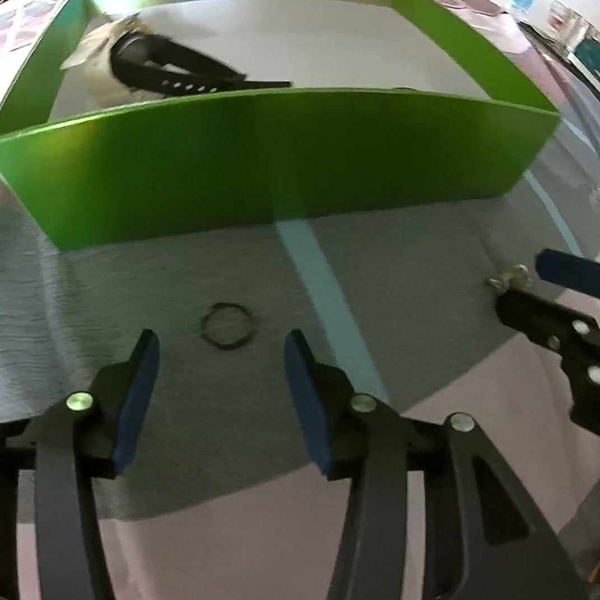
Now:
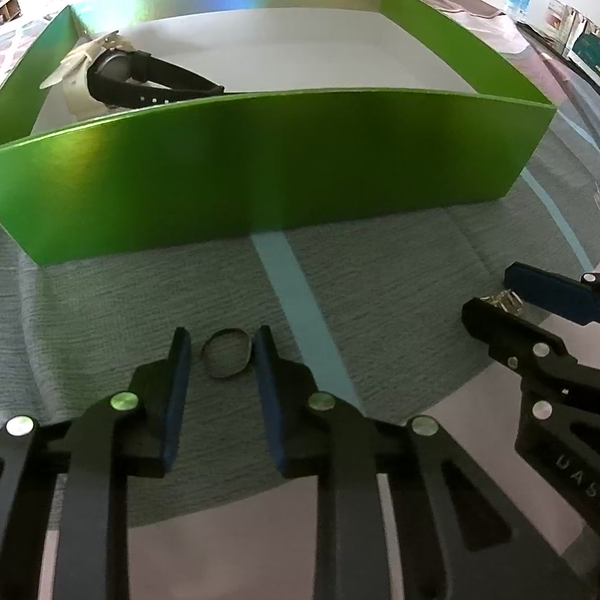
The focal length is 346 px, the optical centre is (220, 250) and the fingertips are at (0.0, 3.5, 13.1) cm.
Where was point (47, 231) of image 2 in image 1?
[70, 215]
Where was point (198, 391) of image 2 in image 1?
[219, 373]
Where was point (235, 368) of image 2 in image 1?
[260, 351]
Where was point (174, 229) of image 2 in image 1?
[201, 216]
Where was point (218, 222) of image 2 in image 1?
[241, 210]
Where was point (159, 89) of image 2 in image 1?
[181, 74]
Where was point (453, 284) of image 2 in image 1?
[463, 274]
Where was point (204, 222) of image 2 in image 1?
[232, 209]
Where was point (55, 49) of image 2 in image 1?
[68, 29]
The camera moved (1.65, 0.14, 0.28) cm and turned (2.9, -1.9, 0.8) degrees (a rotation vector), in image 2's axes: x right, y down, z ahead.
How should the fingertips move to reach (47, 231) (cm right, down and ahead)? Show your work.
Match in image 1: (70, 215)
Lens distortion: too large to triangulate
Estimated depth ≈ 13.2 cm
Right of the camera ≈ -7.2 cm
Down from the camera ≈ -0.8 cm
From the fingertips = (right, down, depth) - fingertips = (-7.2, -0.8, 13.2) - (0.0, 3.5, 13.1) = (-7.2, -4.3, 0.1) cm
Would the fingertips close on that exact spot? no
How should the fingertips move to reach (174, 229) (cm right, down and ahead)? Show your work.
Match in image 1: (201, 216)
Lens distortion: small
Corrected for the turn = (201, 216) rotated by (-2.9, 1.9, -0.8) degrees = (212, 234)
Disparity in x = 212 - 174 = 38 px
Pixels from centre = 212 - 220 = -8 px
Depth = (focal length * move right - pixels from centre * move ahead) / disparity = (346 * 1.65 - (-8) * 0.28) / 38 = (570.9 - (-2.24)) / 38 = 573.14 / 38 = 15.1 cm
Right of the camera = (x - centre x) * depth / focal length = (174 - 220) * 15.1 / 346 = -2.0 cm
Down from the camera = (y - centre y) * depth / focal length = (229 - 250) * 15.1 / 346 = -0.9 cm
From the fingertips = (right, down, depth) - fingertips = (-2.0, -0.9, 15.1) - (0.0, 3.5, 13.1) = (-2.0, -4.4, 2.0) cm
Would the fingertips close on that exact spot? no
